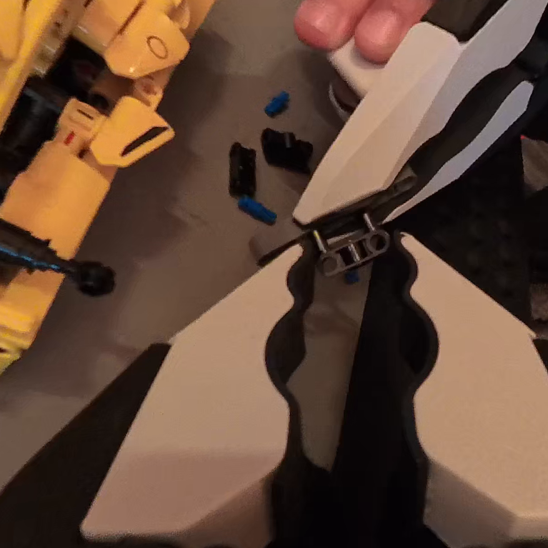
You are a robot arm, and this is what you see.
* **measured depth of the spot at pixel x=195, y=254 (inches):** 7.1
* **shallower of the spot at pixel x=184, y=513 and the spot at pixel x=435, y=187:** spot at pixel x=184, y=513
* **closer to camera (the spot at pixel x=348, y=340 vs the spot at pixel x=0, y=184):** spot at pixel x=0, y=184
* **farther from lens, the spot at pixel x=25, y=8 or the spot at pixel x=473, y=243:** spot at pixel x=473, y=243
